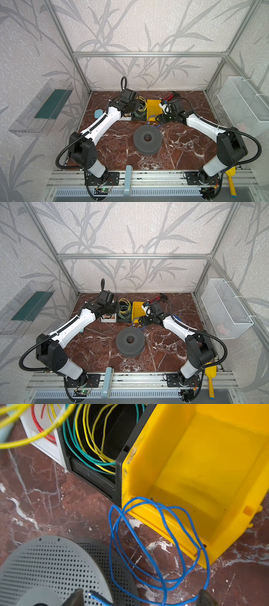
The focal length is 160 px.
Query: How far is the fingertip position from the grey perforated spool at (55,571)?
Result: ~12.8cm
